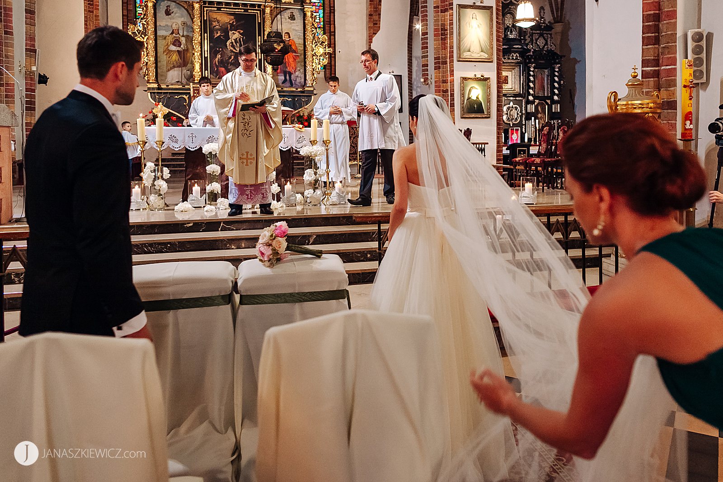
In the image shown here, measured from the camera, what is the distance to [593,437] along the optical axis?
4.10 ft

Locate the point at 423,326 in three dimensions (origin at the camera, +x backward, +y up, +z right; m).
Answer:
(-1.71, -0.24, 0.18)

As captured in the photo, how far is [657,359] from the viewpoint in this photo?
4.07 feet

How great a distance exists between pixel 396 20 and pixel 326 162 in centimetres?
823

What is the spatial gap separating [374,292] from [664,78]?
4803mm

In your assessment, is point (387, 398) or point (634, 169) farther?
point (387, 398)

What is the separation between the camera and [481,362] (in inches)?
115

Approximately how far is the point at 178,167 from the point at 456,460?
13855 mm

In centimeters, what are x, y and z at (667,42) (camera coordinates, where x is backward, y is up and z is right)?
(-627, 207, 318)

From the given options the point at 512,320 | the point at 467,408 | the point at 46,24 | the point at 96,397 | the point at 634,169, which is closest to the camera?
the point at 634,169

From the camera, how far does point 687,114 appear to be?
5.81m

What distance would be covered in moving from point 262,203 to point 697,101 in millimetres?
5220

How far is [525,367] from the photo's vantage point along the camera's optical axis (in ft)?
7.57

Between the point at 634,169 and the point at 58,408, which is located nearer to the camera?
the point at 634,169

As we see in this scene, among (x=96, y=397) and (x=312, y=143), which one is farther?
(x=312, y=143)

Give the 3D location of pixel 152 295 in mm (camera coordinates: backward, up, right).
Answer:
(-2836, -257, -985)

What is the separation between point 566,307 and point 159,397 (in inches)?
61.7

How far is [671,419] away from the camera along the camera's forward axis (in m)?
2.31

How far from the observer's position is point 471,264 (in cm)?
282

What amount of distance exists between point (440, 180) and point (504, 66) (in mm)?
15912

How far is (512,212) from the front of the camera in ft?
9.00

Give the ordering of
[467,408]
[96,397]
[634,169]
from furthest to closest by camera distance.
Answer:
[467,408] > [96,397] > [634,169]

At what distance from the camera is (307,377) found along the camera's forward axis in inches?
64.4
